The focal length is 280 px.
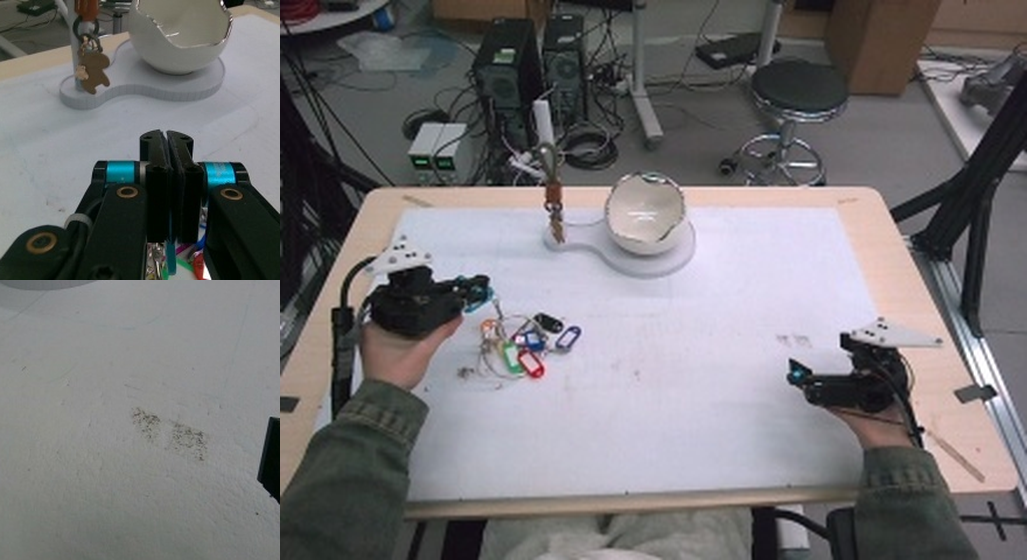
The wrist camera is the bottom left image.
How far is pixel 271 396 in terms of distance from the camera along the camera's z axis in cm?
20.3

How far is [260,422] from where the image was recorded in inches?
7.42

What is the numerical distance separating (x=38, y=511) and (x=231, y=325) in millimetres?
216

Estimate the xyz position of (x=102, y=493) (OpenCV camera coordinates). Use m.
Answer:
(-0.021, 0.040, 0.152)

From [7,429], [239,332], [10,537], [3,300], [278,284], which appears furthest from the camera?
[278,284]

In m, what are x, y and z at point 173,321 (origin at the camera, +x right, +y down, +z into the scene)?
(0.029, -0.087, 0.256)

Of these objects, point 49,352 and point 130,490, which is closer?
point 130,490

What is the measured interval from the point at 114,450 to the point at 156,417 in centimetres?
3.8

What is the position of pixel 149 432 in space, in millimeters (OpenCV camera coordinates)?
(5, 8, 179)

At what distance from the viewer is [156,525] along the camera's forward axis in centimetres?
14.4

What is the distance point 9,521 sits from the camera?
0.454 feet

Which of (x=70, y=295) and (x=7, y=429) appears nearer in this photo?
(x=7, y=429)

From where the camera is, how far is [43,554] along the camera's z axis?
0.429 ft

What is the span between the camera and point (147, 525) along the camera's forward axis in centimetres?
14.3

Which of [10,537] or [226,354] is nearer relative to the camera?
[10,537]

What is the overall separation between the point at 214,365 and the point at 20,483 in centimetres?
16.1

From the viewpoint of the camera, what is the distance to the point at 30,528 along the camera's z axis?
0.137m

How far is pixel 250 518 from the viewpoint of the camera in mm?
150

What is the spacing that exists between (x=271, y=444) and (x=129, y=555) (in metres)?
0.082

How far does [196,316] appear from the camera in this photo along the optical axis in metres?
0.263

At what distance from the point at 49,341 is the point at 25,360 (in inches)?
1.18

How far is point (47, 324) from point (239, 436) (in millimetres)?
189

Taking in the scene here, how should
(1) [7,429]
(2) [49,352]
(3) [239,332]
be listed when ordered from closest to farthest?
1. (1) [7,429]
2. (2) [49,352]
3. (3) [239,332]
